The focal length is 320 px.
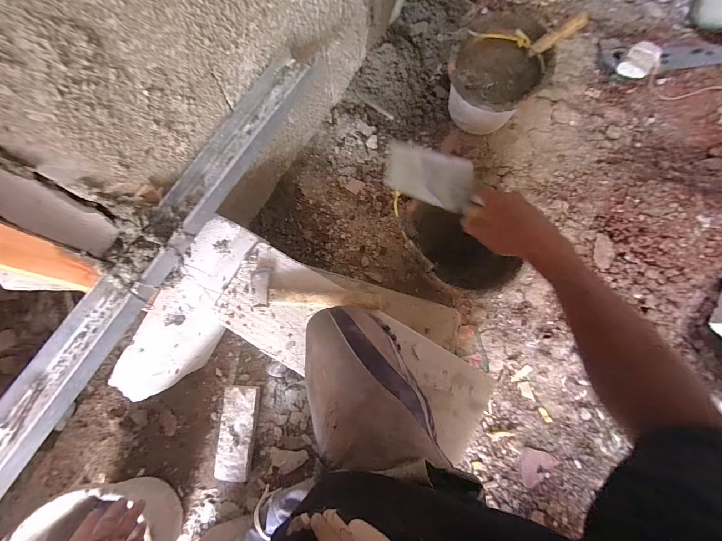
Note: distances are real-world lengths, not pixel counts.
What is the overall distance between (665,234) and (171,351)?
110.8 centimetres

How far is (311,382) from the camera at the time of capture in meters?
0.518

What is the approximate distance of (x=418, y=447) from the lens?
0.454 m

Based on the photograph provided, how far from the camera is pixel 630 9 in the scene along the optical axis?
3.353 ft

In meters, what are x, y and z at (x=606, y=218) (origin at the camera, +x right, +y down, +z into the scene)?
(0.619, -0.132, 0.797)

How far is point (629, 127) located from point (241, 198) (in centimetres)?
106.8

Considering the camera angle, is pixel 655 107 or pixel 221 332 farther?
pixel 655 107

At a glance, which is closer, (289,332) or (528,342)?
(289,332)

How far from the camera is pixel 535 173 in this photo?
891mm

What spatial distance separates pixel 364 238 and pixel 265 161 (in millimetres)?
322

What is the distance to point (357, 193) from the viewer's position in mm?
916

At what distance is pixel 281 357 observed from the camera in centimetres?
66.0

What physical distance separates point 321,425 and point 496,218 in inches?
15.83

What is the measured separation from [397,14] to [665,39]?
2.604ft

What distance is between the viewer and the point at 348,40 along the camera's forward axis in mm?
829

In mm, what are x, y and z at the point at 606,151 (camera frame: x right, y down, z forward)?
(658, -321, 848)

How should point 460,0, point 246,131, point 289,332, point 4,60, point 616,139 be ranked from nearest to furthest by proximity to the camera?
1. point 4,60
2. point 246,131
3. point 289,332
4. point 616,139
5. point 460,0

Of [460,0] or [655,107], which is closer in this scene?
[655,107]

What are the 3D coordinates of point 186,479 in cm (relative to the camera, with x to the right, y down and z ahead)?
(-39.7, 47.5, 71.6)

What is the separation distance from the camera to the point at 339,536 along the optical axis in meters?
0.308

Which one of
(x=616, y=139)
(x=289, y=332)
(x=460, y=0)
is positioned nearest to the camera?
(x=289, y=332)

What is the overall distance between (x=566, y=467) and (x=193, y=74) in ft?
3.529

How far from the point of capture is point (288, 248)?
0.853 metres
